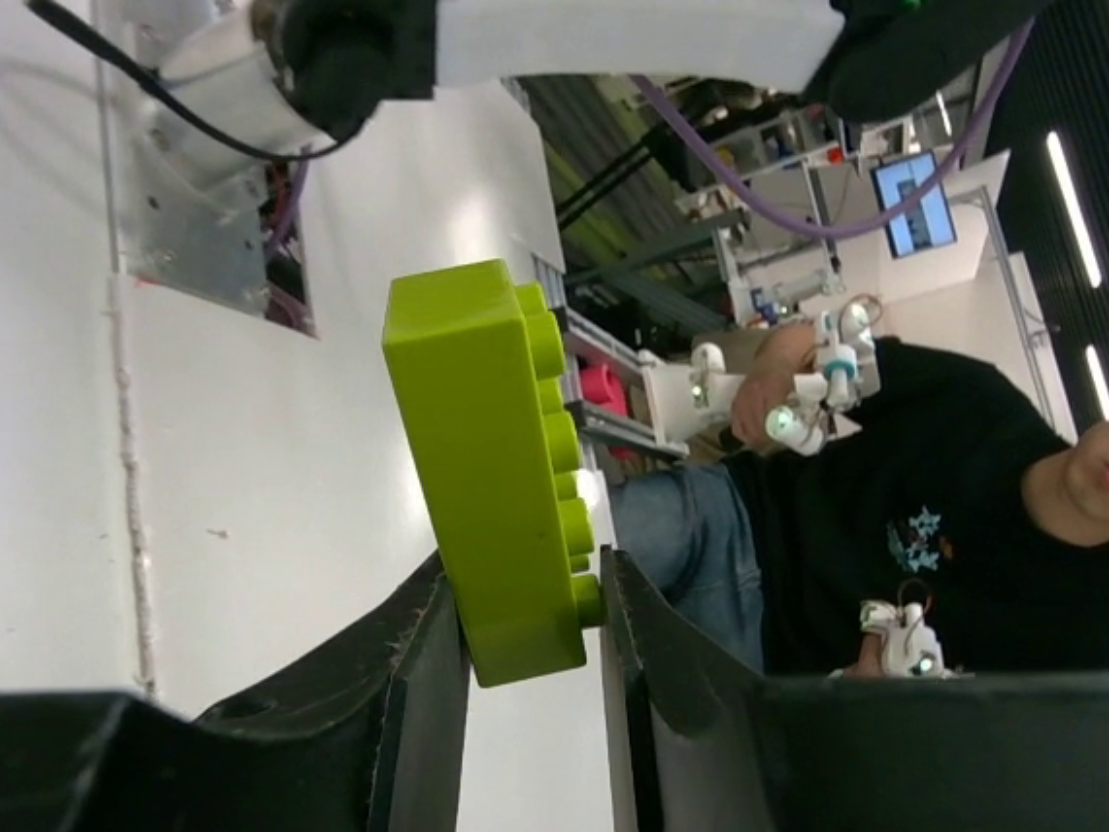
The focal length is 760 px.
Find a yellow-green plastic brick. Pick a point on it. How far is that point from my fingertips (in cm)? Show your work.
Where the fingertips would meet: at (536, 562), depth ≈ 14.9 cm
Yellow-green plastic brick: at (470, 341), depth ≈ 10.1 cm
Ahead = object depth − fingertip depth = 10.1 − 14.9 = -4.8 cm
Right of the fingertips ≈ -0.6 cm
Down from the fingertips ≈ -3.5 cm
Straight-line distance = √(ahead² + right² + down²) = √((-4.8)² + (-0.6)² + (-3.5)²) = 6.0 cm
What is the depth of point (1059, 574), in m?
0.973
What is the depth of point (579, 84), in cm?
422.2
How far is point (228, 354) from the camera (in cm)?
39.5
